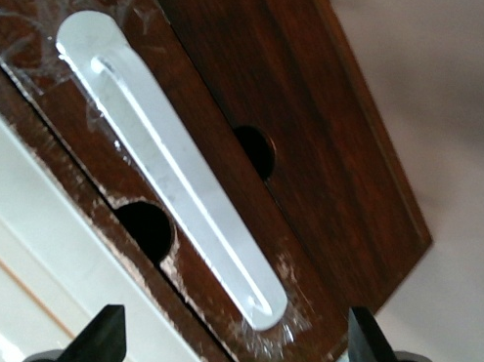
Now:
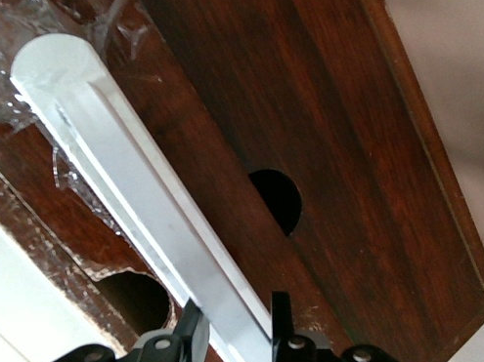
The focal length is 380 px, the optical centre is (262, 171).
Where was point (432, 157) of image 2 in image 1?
[372, 122]
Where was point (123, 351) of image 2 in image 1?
[140, 276]
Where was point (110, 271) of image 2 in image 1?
[127, 199]
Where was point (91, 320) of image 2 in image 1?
[114, 244]
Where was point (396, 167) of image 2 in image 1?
[345, 129]
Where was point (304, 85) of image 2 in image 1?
[274, 60]
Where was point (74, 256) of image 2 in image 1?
[100, 185]
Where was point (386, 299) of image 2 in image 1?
[344, 237]
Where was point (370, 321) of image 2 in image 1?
[332, 255]
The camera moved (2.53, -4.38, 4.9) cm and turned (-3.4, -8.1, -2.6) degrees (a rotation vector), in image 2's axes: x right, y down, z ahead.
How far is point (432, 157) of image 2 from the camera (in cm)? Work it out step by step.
Same point in image 1: (372, 122)
Lens distortion: small
With the camera's turn undone = (372, 122) rotated by (3.4, 8.1, 2.6) degrees = (437, 102)
Parallax in y = 102 - 157 = -55 px
Pixels from centre = 102 - 171 = -69 px
Depth = (focal length * move down - pixels from centre * move ahead) / parallax = (380 * (-4.38) - (-69) * 4.9) / (-55) = (-1664.4 - (-338.1)) / (-55) = -1326.3 / (-55) = 24.1 cm
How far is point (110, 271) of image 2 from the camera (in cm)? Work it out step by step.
Same point in image 1: (127, 199)
Lens distortion: small
With the camera's turn undone = (127, 199) rotated by (3.4, 8.1, 2.6) degrees = (185, 171)
Parallax in y = 171 - 271 = -100 px
Pixels from centre = 171 - 171 = 0 px
Depth = (focal length * move down - pixels from centre * move ahead) / parallax = (380 * (-4.38) - 0 * 4.9) / (-100) = (-1664.4 - 0) / (-100) = -1664.4 / (-100) = 16.6 cm
